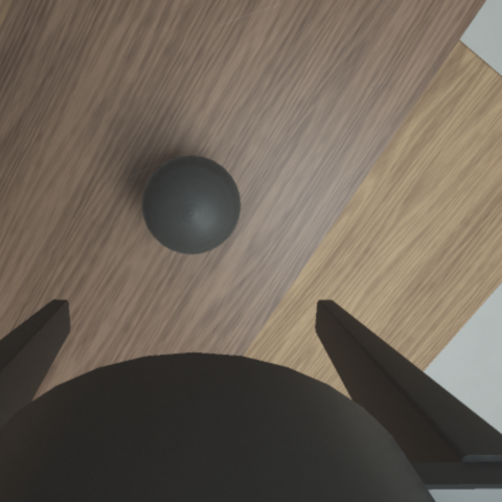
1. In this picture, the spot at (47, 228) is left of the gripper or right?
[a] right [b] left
b
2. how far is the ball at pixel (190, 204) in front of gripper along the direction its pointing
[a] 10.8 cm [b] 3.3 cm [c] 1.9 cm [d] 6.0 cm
d
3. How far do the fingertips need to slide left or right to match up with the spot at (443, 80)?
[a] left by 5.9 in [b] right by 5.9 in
b
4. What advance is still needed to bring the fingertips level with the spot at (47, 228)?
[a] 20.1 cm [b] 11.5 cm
b
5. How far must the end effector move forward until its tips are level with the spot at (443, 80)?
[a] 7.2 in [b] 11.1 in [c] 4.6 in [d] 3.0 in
c
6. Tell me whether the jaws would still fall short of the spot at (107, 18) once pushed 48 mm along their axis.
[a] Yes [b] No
a
